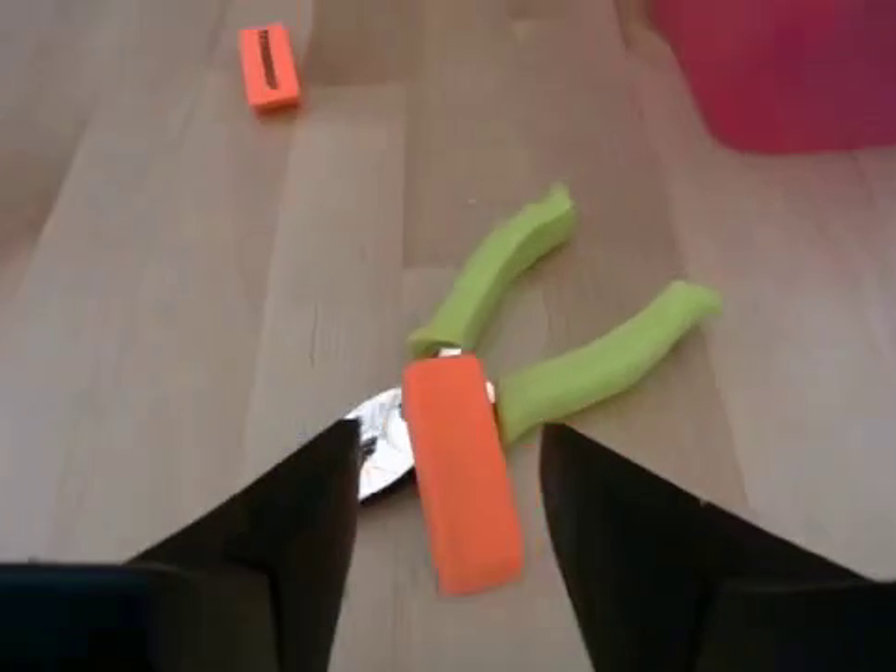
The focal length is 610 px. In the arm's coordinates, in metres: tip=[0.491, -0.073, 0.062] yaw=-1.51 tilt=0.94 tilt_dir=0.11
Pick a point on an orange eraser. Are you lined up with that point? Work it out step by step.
Orange eraser: at (471, 516)
Going straight down, the gripper lands at: (447, 528)
Error right in the image ≈ 0.006 m
Error up in the image ≈ 0.003 m
Image right, in the arm's axes = (cos(yaw), sin(yaw)) = (cos(-1.51), sin(-1.51)) = (0.061, -0.998)
Image up, in the arm's axes = (-sin(yaw), cos(yaw)) = (0.998, 0.061)
Move = error right · image right + error up · image up = 0.006 · (0.061, -0.998) + 0.003 · (0.998, 0.061) = (0.003, -0.006) m
Target = tip + move = (0.491, -0.073) + (0.003, -0.006) = (0.494, -0.079) m
Distance to move = √(0.003² + (-0.006)²) = 0.007 m
Lined up (within 0.02 m)? 0.007 < 0.02, so yes
